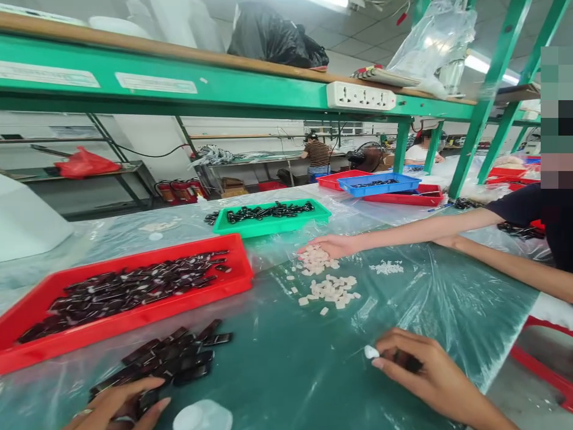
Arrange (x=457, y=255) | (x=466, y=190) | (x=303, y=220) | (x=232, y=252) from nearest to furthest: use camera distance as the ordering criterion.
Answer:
1. (x=457, y=255)
2. (x=232, y=252)
3. (x=303, y=220)
4. (x=466, y=190)

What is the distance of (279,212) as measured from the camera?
835 millimetres

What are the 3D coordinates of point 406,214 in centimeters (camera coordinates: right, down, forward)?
(49.0, -0.4, 68.8)

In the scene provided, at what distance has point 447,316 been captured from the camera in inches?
10.94

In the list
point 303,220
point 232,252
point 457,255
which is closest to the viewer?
point 457,255

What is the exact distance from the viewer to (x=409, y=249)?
479mm

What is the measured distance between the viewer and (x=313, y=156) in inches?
108.09

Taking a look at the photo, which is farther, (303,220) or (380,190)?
(380,190)

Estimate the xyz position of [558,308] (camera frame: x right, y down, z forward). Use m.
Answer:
(0.784, 0.371, 0.359)

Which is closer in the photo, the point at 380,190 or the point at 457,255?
the point at 457,255

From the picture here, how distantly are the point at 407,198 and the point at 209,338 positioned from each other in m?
0.840

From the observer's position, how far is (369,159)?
4.998 ft

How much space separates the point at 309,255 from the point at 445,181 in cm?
98.3

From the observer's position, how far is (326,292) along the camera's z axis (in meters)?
0.394

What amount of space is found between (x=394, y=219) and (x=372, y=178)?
1.447 ft

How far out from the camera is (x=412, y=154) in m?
1.751

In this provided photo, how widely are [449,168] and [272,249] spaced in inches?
48.93

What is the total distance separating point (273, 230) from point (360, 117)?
24.66 inches

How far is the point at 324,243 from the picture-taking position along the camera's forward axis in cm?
48.5

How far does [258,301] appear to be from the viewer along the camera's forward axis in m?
0.422

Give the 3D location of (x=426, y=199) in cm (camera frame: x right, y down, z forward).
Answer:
(61.4, -9.5, 71.5)

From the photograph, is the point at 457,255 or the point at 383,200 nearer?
the point at 457,255

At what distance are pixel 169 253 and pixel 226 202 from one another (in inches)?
19.72
